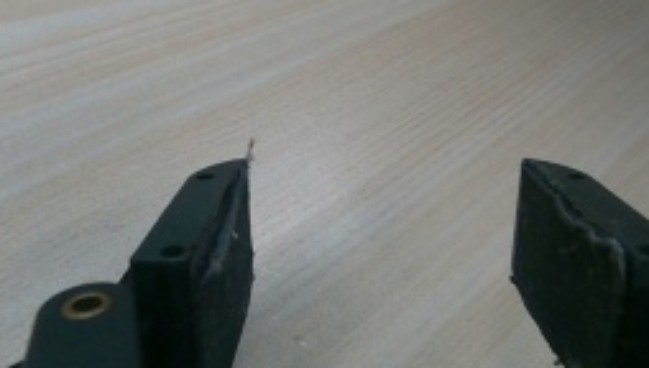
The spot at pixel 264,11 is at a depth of 6.7 inches.
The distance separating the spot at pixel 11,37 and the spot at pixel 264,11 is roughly 2.8 inches.
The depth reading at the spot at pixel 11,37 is 5.6 inches.
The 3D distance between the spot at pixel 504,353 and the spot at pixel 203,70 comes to 4.2 inches.
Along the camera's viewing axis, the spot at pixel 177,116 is 5.6 inches out.
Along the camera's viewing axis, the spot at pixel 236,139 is 5.7 inches out.
